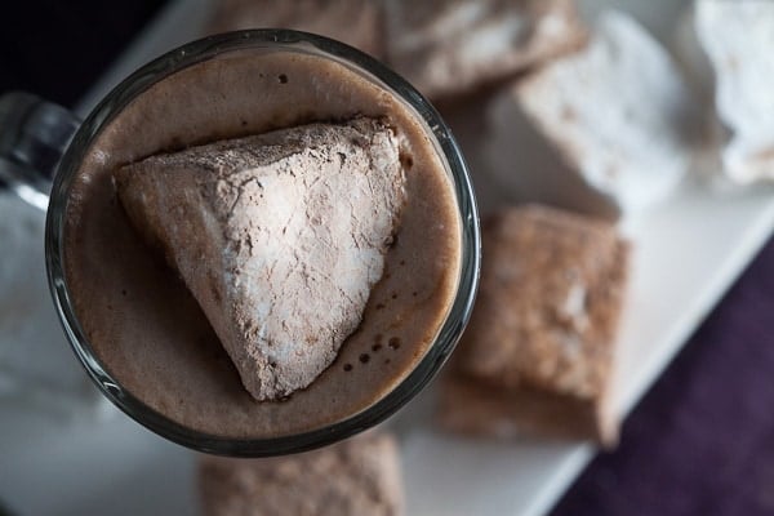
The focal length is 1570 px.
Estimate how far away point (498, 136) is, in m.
0.38
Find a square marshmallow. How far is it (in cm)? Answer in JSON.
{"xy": [541, 329], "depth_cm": 36.8}
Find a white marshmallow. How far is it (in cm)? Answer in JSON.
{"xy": [597, 125], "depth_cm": 37.5}
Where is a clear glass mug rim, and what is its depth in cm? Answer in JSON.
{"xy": [196, 57], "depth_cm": 25.7}
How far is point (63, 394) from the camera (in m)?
0.37
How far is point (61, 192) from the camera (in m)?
0.25
